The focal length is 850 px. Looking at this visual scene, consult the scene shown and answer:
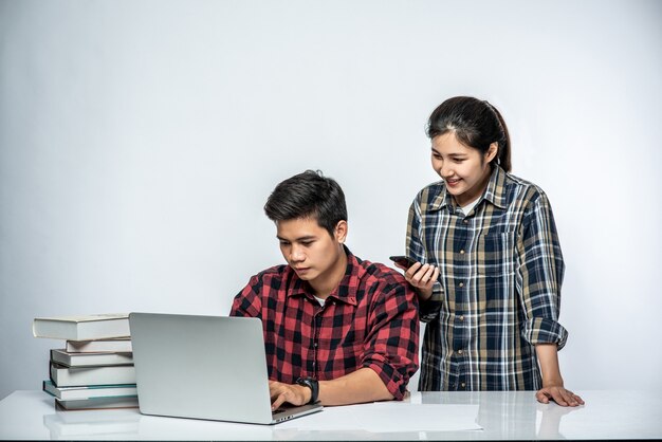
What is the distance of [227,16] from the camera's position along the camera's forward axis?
12.1 feet

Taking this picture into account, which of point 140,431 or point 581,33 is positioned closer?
point 140,431

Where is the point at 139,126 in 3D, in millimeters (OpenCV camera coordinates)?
(-832, -410, 3682)

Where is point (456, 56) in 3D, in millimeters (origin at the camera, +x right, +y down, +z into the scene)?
(538, -706, 3648)

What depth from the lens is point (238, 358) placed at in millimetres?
1663

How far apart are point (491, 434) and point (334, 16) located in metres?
2.46

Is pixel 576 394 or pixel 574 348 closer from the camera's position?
pixel 576 394

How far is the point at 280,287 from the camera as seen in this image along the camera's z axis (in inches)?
87.9

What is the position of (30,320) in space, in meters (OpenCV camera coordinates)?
(-1.30, 0.43, 3.66)

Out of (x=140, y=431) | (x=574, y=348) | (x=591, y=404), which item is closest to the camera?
(x=140, y=431)

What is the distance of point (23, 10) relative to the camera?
368 cm

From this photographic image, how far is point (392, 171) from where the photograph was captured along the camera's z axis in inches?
143

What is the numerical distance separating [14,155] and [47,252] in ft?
1.44

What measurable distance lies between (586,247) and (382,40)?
125 cm

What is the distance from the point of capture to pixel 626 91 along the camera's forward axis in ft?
12.0

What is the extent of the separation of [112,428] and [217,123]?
217cm

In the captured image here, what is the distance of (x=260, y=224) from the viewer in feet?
11.9

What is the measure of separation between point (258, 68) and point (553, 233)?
1.80 m

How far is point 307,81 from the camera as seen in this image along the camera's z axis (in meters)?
3.66

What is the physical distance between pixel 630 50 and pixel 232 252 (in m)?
1.92

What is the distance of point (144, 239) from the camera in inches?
144

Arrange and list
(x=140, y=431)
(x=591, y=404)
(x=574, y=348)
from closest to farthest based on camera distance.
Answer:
(x=140, y=431)
(x=591, y=404)
(x=574, y=348)

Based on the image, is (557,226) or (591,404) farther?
(557,226)
